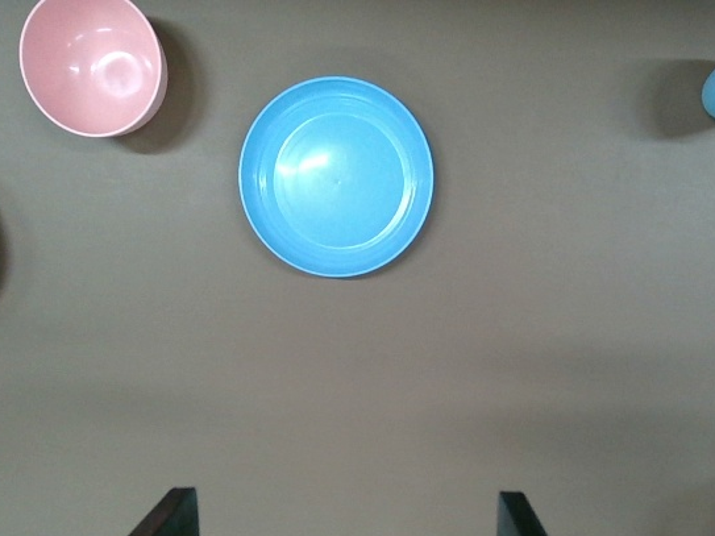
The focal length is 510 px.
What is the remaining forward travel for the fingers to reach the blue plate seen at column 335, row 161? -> 0.390 m
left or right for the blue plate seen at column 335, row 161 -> Left
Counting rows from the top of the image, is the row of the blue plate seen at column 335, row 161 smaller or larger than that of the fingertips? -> Smaller
